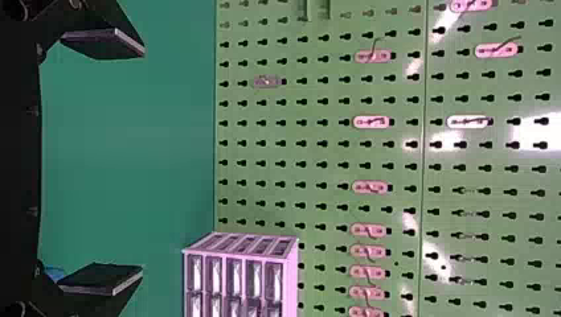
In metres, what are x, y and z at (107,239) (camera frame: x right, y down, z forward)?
(-0.248, 0.115, 0.410)

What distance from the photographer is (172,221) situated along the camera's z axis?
1.843 ft

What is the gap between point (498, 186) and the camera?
1.980 ft

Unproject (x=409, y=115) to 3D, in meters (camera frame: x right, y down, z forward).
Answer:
(0.290, -0.100, 0.637)

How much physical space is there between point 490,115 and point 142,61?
0.69 meters

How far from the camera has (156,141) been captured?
0.51 meters

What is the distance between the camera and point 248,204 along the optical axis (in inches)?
28.42

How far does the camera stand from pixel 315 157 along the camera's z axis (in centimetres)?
68.4

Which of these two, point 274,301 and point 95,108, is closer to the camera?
point 95,108

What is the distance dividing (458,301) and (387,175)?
33.3 cm

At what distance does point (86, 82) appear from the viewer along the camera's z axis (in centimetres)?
37.3

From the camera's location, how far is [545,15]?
22.72 inches

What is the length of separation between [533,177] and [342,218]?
15.93 inches

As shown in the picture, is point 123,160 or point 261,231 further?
point 261,231

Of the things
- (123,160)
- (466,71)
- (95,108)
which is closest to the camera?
(95,108)

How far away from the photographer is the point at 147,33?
484 millimetres

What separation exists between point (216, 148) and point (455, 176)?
0.56 m

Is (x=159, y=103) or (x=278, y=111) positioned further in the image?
(x=278, y=111)

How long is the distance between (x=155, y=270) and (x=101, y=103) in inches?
11.94

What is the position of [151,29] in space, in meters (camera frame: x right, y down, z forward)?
(-0.223, -0.228, 0.494)

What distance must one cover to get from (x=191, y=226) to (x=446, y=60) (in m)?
0.67

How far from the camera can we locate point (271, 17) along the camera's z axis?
27.42 inches

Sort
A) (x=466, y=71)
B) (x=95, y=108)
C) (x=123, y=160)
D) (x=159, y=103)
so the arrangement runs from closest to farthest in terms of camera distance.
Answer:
1. (x=95, y=108)
2. (x=123, y=160)
3. (x=159, y=103)
4. (x=466, y=71)
